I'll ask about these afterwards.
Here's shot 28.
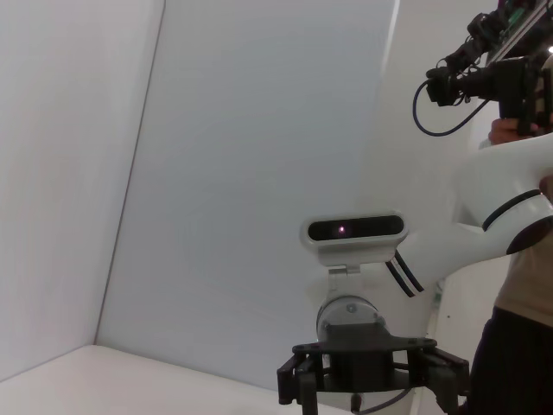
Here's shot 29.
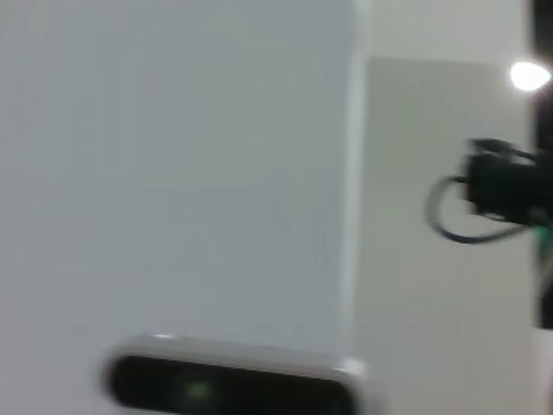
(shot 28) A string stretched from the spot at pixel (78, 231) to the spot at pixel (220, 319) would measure 261 millimetres.
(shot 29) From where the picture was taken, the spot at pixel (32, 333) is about 801 millimetres away.
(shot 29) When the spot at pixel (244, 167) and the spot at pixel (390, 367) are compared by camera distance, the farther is the spot at pixel (390, 367).
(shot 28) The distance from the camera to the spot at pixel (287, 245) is 845 millimetres.
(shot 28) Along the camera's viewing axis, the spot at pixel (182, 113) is 873 millimetres out.
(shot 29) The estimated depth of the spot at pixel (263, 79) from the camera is 889 millimetres.
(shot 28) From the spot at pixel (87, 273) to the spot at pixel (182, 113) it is 296 millimetres.
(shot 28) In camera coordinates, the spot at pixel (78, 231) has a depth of 765 millimetres.
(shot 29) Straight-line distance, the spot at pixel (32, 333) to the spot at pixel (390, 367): 1078 millimetres.
